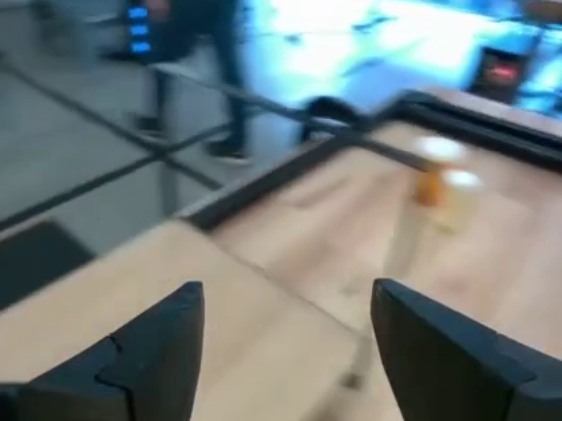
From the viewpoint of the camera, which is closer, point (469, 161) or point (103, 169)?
point (469, 161)

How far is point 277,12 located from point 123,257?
420.9 cm

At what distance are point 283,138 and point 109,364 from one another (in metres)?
2.473

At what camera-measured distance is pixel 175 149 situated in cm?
229.2

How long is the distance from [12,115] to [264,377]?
2.829 metres

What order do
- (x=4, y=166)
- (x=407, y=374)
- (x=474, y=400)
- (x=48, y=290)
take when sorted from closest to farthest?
(x=474, y=400), (x=407, y=374), (x=48, y=290), (x=4, y=166)

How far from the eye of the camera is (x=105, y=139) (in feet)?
7.666

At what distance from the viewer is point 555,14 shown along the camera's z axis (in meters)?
0.409

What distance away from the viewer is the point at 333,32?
12.947 feet

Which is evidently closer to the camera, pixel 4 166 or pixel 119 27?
pixel 4 166

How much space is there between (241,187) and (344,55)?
332.4cm

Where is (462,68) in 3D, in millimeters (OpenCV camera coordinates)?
(1307, -1026, 3271)

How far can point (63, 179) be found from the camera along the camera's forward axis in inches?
79.38

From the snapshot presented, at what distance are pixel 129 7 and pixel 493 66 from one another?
2379 mm

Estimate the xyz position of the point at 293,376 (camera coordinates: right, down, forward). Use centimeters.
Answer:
(0.7, 10.2, 26.3)

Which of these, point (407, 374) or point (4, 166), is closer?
point (407, 374)

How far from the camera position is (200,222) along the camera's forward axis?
0.426 metres

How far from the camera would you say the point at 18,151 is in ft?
7.161

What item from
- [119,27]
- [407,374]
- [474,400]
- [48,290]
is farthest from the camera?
[119,27]

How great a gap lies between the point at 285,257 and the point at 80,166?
199.0 cm

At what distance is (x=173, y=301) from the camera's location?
89 millimetres

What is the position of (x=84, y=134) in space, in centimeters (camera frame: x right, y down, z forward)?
(-110.7, -43.1, 237.6)

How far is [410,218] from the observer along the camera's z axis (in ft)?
1.589
